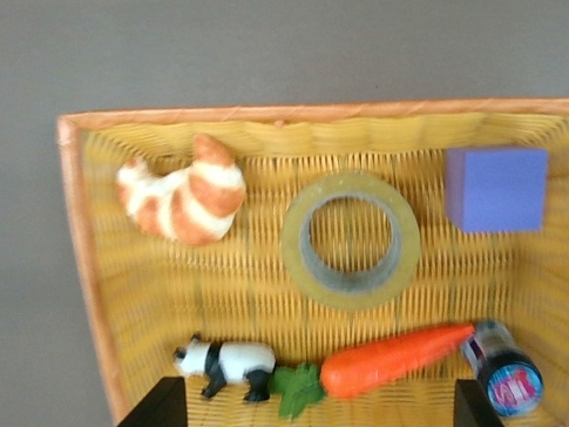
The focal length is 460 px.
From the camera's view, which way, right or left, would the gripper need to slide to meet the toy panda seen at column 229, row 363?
Left.
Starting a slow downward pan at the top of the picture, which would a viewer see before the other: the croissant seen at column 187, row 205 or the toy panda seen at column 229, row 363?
The croissant.
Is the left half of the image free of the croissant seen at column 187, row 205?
No.
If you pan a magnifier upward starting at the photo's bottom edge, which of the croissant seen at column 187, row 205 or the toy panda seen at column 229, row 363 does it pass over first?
The toy panda.
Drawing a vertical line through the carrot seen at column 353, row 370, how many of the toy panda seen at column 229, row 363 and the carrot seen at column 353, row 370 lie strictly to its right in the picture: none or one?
None.
